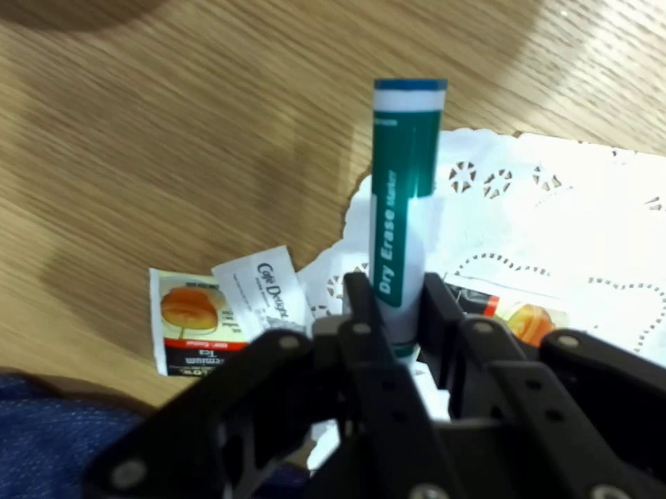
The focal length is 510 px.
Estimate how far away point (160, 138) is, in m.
0.227
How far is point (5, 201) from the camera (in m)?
0.247
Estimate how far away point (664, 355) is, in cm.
25.1
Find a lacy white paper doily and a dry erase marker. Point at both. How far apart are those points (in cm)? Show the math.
Lacy white paper doily: at (591, 224), depth ~ 22.6 cm
Dry erase marker: at (409, 99), depth ~ 12.7 cm
Gap in the image plane ~ 10.5 cm
Depth gap = 22.6 - 12.7 = 9.9 cm
Total distance = sqrt(gap in the image plane**2 + depth gap**2) = sqrt(10.5**2 + 9.9**2) = 14.4 cm
